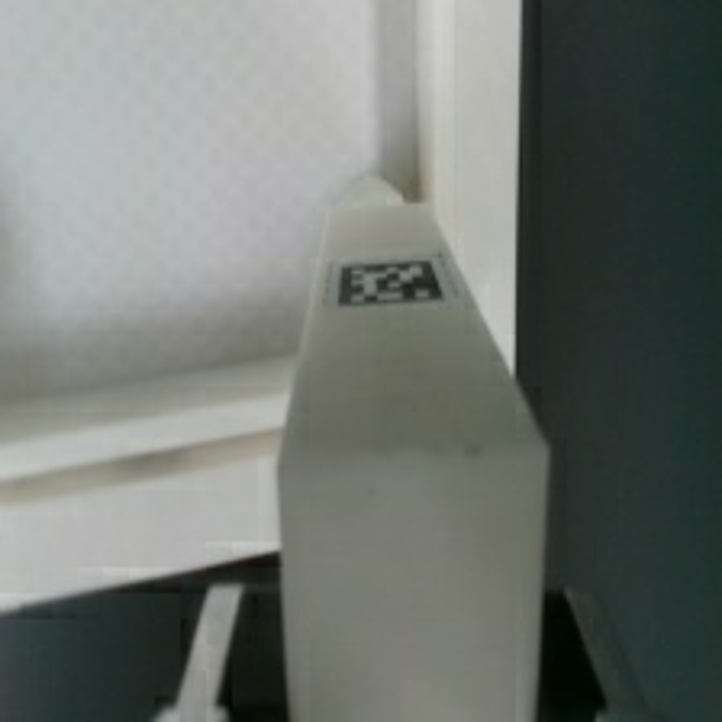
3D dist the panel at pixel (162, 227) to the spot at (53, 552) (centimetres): 7
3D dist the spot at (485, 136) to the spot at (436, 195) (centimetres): 2
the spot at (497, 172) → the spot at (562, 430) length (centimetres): 8
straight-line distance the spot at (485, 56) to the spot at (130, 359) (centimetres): 14
